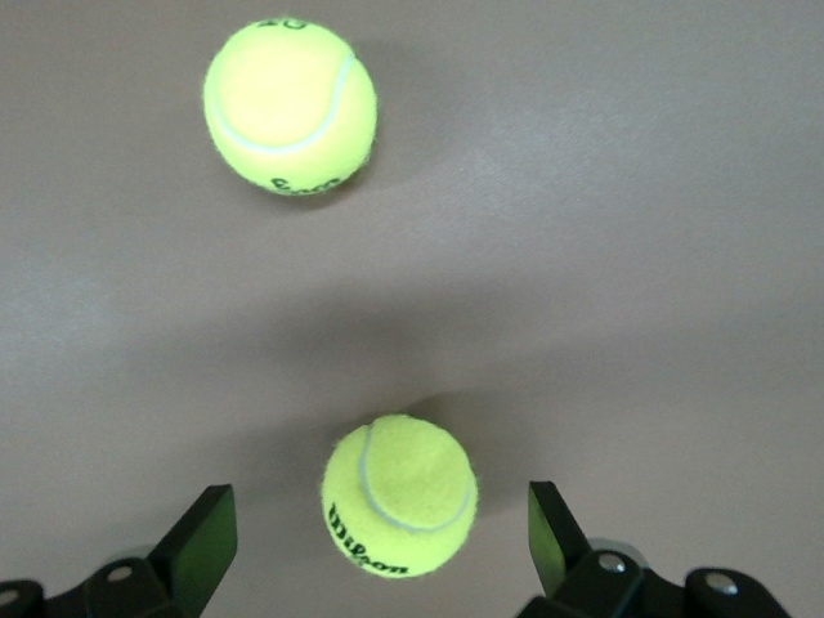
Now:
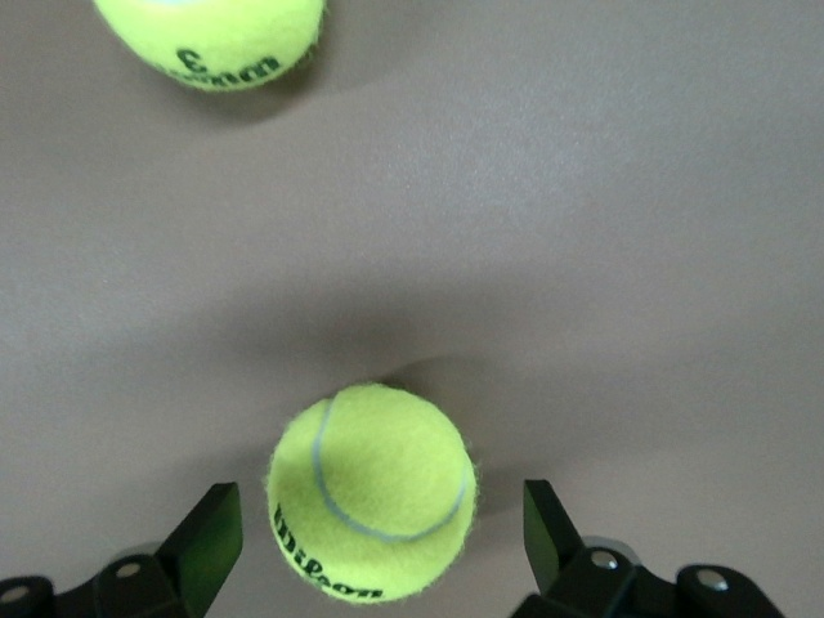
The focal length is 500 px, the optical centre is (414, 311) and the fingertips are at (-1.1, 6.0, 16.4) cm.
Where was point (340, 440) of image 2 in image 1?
[380, 459]
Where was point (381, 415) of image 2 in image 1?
[409, 440]
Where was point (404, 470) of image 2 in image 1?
[426, 481]
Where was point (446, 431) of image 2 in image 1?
[456, 453]
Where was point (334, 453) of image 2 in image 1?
[375, 468]
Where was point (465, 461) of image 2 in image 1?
[470, 475]
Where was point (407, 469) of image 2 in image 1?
[428, 480]
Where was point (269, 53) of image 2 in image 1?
[335, 176]
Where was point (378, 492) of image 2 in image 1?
[407, 497]
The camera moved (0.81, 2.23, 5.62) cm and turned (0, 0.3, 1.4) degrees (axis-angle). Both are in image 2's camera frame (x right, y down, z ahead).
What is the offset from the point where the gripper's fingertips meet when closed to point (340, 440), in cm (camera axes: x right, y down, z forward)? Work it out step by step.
In image 1: (380, 459)
Lens distortion: small
With the camera's turn undone = (380, 459) rotated by (0, -0.3, -1.4) degrees = (381, 460)
Disparity in x = 381 − 340 = 41 px
Pixels from centre = 381 − 414 = -33 px
Depth = (focal length × move right − pixels from centre × move ahead) ÷ disparity = (500 × 0.81 − (-33) × 5.62) ÷ 41 = (405 − (-185.46)) ÷ 41 = 590.46 ÷ 41 = 14.4 cm
Right of the camera = (x − centre x) × depth ÷ focal length = (340 − 414) × 14.4 ÷ 500 = -2.1 cm
Down from the camera = (y − centre y) × depth ÷ focal length = (440 − 311) × 14.4 ÷ 500 = 3.7 cm
From the fingertips = (right, down, depth) − fingertips = (-2.1, 3.7, 14.4) − (-1.1, 6.0, 16.4) = (-1.0, -2.3, -2.0) cm
Would closing now pinch that exact spot? no
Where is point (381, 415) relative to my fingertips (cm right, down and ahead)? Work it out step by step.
In image 1: (409, 440)
Lens distortion: small
With the camera's turn undone = (409, 440) rotated by (0, -0.3, -1.4) degrees = (410, 440)
Disparity in x = 410 − 381 = 29 px
Pixels from centre = 410 − 414 = -4 px
Depth = (focal length × move right − pixels from centre × move ahead) ÷ disparity = (500 × 0.81 − (-4) × 5.62) ÷ 29 = (405 − (-22.48)) ÷ 29 = 427.48 ÷ 29 = 14.7 cm
Right of the camera = (x − centre x) × depth ÷ focal length = (381 − 414) × 14.7 ÷ 500 = -1.0 cm
Down from the camera = (y − centre y) × depth ÷ focal length = (415 − 311) × 14.7 ÷ 500 = 3.1 cm
From the fingertips = (right, down, depth) − fingertips = (-1.0, 3.1, 14.7) − (-1.1, 6.0, 16.4) = (0.1, -2.9, -1.7) cm
Would closing now pinch that exact spot? no
